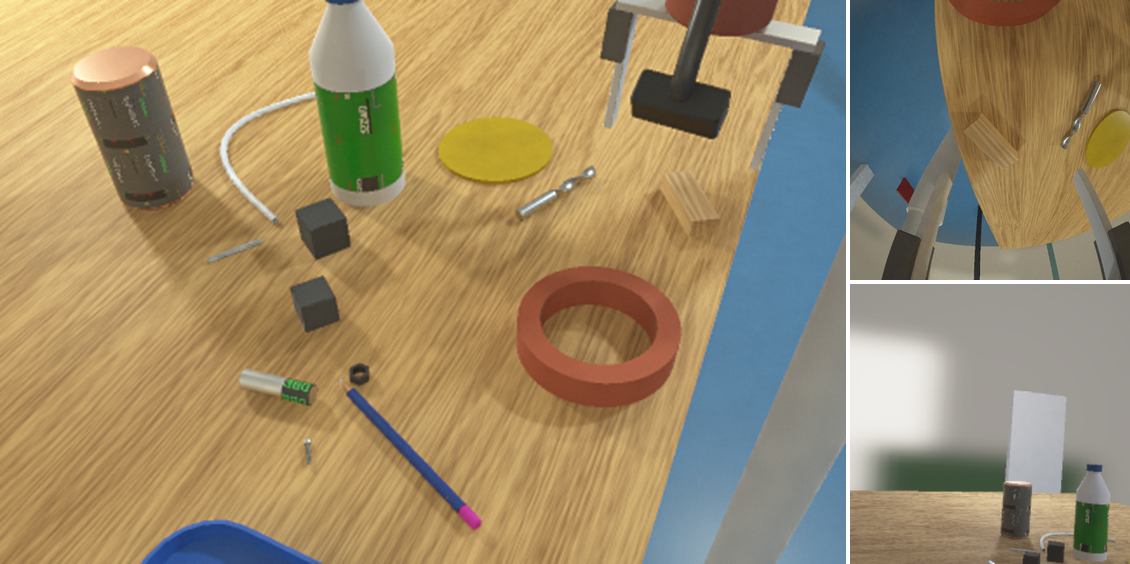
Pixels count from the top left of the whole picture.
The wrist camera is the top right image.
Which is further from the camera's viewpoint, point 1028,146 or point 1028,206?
point 1028,206

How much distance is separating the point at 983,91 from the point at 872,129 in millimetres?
1791

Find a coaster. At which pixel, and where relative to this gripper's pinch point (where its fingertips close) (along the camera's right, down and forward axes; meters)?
(1108,139), offset (0.150, -0.033, 0.034)

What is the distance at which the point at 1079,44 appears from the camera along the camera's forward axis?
8.6 centimetres

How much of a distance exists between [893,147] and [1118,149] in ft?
5.852

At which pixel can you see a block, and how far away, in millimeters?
[990,141], 131 millimeters

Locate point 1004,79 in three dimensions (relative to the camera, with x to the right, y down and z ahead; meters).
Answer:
(0.012, -0.057, 0.114)

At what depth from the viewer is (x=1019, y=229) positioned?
0.283m

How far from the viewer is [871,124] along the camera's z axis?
3.783ft

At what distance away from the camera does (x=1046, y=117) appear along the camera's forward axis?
0.131 meters

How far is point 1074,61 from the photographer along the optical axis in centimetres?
9.7

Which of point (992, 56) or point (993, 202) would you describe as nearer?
point (992, 56)

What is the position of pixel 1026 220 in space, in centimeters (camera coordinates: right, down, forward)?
(7.9, 18.6, 25.6)

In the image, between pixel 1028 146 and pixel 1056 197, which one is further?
pixel 1056 197

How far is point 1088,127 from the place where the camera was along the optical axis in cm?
13.3

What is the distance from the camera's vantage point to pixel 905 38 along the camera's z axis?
0.724 metres

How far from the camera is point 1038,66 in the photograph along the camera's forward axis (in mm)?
105

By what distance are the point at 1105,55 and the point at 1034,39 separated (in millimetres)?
88

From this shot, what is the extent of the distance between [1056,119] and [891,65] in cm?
137.0
